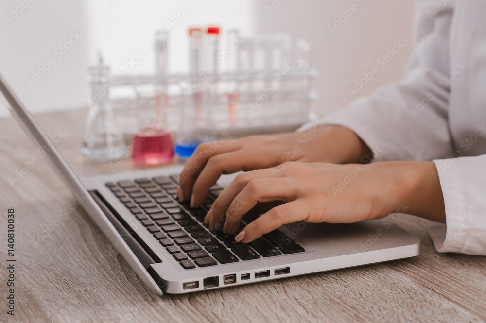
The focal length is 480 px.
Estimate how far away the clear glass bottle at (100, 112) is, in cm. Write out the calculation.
Opposite edges: (101, 55), (92, 159)
True span: about 22.2 cm
Span in pixels = sqrt((101 - 92)^2 + (159 - 55)^2) = 104 px
Distance = focal length * true span / span in pixels = 480 * 22.2 / 104 = 102.5 cm
